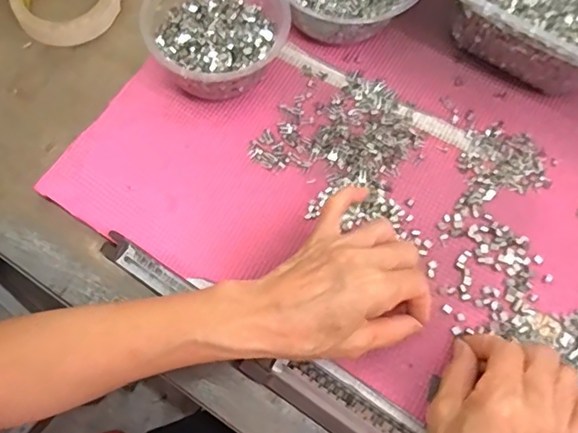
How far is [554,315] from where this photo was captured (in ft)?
1.365

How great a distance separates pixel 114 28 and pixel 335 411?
0.388 meters

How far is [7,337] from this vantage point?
12.57 inches

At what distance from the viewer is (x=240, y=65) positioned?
419 millimetres

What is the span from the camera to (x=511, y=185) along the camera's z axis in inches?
17.80

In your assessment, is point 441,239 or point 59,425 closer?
point 441,239

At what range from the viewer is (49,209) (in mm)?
425

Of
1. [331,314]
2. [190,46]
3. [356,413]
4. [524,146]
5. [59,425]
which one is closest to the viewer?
[331,314]

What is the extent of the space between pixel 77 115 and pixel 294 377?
289 millimetres

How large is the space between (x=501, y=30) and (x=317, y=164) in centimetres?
17.2

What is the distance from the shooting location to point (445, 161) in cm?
45.7

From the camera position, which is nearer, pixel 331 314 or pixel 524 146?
pixel 331 314

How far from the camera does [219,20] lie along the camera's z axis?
1.439ft

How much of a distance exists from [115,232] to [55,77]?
170 millimetres

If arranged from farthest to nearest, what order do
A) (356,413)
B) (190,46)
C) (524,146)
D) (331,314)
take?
(524,146)
(190,46)
(356,413)
(331,314)

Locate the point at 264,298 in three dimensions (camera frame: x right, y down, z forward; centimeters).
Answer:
(-1.7, 5.2, 33.8)

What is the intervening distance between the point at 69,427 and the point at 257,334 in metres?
0.843

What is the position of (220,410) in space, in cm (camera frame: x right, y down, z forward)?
(-5.1, 14.2, 38.2)

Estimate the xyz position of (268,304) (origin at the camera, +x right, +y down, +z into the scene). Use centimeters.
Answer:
(-1.4, 5.6, 33.5)

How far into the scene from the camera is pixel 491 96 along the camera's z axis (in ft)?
1.587

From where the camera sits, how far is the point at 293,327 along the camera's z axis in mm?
326

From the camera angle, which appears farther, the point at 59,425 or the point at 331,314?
the point at 59,425

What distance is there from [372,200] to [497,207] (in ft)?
0.324
